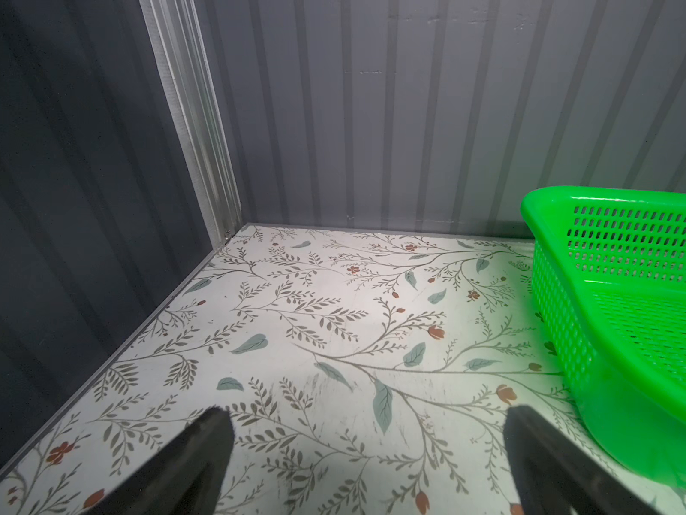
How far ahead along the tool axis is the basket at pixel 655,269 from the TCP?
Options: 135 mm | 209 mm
209 mm
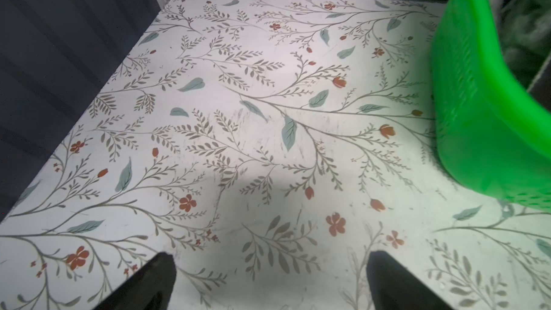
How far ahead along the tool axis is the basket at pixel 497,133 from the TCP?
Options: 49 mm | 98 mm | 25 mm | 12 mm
49 mm
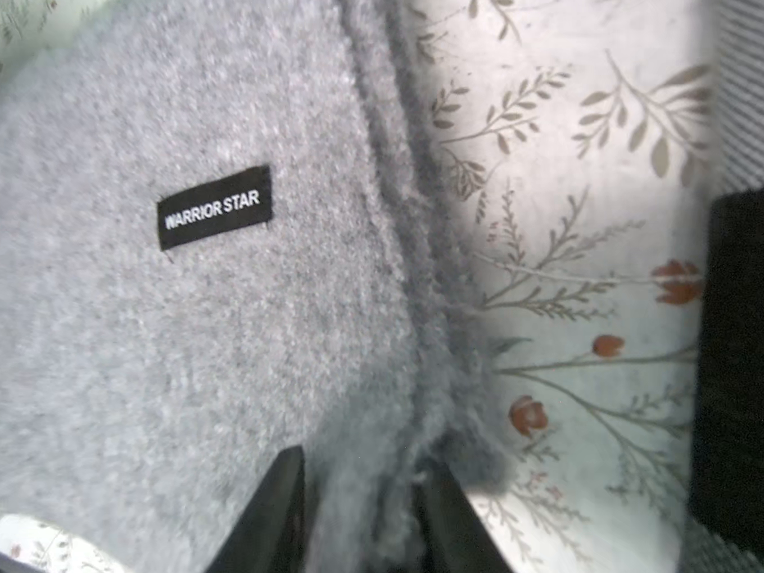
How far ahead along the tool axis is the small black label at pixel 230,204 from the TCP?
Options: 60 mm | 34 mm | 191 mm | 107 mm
60 mm
